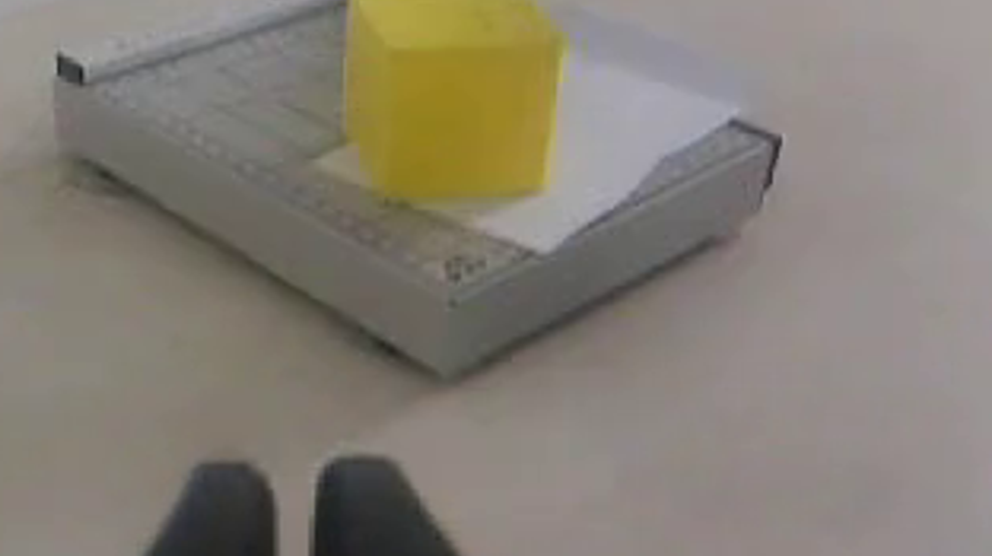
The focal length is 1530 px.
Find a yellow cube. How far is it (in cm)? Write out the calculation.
Pixel: (453, 61)
Edges: (344, 88), (554, 88)
Span in the image = 554 - 344 = 210 px
True span: about 7.6 cm
Depth = focal length * true span / span in the image = 1530 * 7.6 / 210 = 55.4 cm
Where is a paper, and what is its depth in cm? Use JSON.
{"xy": [637, 96], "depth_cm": 61.1}
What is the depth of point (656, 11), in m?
0.795
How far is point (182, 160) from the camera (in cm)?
56.8
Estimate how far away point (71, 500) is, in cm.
44.8
